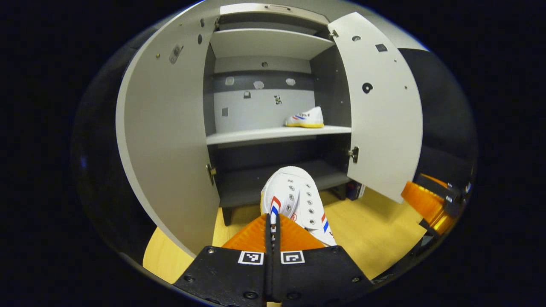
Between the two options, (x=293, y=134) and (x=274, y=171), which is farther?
(x=274, y=171)

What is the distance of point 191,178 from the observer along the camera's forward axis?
0.201 meters

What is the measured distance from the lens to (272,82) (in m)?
0.531

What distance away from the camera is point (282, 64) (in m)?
0.505

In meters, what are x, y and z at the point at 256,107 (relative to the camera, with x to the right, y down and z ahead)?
(-0.074, -0.242, 0.563)

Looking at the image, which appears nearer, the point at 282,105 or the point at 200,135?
the point at 200,135

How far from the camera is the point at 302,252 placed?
0.207ft

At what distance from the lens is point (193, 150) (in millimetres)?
223

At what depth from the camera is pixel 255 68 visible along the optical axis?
1.618 feet

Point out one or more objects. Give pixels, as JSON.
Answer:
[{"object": "white lace-less shoe", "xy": [294, 200]}]

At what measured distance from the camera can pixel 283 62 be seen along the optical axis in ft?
1.647

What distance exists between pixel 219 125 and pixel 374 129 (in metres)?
0.584

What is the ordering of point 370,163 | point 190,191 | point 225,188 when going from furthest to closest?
point 225,188 > point 370,163 > point 190,191

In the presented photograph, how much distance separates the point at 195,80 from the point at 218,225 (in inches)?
19.50

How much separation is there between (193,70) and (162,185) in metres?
0.244

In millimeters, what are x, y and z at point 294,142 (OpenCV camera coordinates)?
(99, -72, 629)

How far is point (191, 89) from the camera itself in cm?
19.8

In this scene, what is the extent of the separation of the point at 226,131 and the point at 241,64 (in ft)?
1.213
